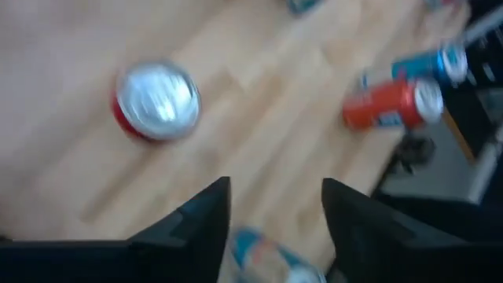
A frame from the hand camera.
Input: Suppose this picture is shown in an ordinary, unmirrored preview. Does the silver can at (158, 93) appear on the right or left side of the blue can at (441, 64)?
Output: Left.
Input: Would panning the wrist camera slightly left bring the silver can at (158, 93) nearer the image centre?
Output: Yes.
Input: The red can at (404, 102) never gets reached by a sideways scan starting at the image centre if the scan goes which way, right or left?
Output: Left.
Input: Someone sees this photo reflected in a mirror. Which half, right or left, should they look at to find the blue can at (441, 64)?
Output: Left.
